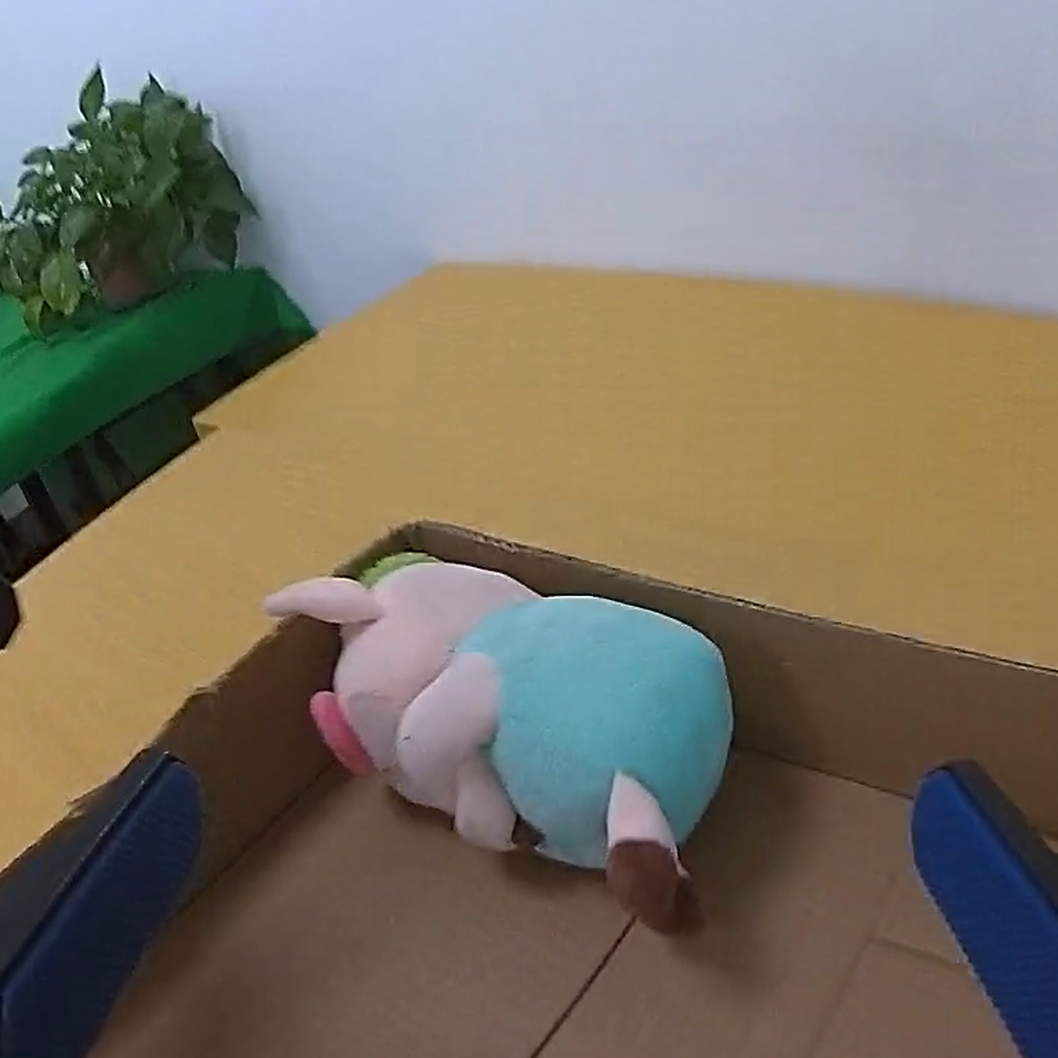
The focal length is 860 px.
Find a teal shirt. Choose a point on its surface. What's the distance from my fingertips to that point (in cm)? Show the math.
Where the fingertips would meet: pixel (559, 735), depth ~ 12.9 cm
Teal shirt: pixel (606, 686), depth ~ 27.9 cm
Forward = object depth - fingertip depth = 27.9 - 12.9 = 15.0 cm
Right of the fingertips ~ 1.7 cm
Down from the fingertips ~ 2.5 cm
Distance = sqrt(forward**2 + right**2 + down**2) = sqrt(15.0**2 + 1.7**2 + 2.5**2) = 15.3 cm
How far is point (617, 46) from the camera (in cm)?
73.1
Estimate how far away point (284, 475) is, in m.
0.660
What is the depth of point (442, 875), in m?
0.334
